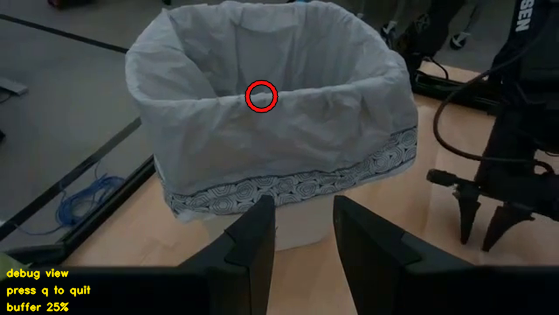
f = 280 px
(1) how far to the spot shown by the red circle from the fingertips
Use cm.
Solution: approximately 11.2 cm
